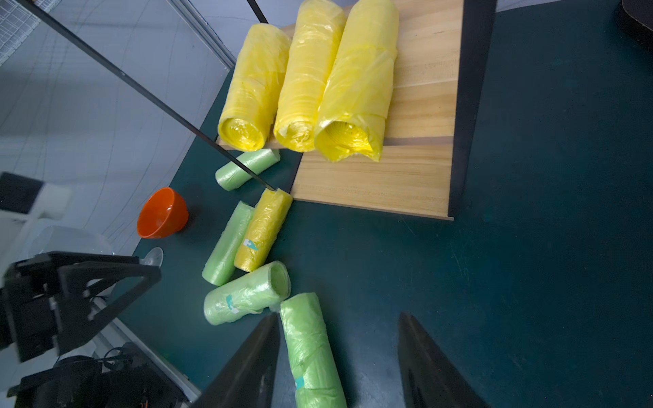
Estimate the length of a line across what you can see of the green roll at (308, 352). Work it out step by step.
Real size ≈ 5.2 cm
Endpoints: (288, 356), (331, 349)
Size in pixels = √((331 − 288)² + (356 − 349)²) = 44 px
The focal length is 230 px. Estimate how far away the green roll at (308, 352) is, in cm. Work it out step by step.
Depth = focal length × real size / size in pixels = 230 × 5.2 / 44 = 27.2 cm
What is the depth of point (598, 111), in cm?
30.0
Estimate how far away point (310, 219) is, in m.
0.409
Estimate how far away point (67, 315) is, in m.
0.201
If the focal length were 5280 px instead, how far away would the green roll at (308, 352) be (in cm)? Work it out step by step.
Depth = focal length × real size / size in pixels = 5280 × 5.2 / 44 = 624.0 cm
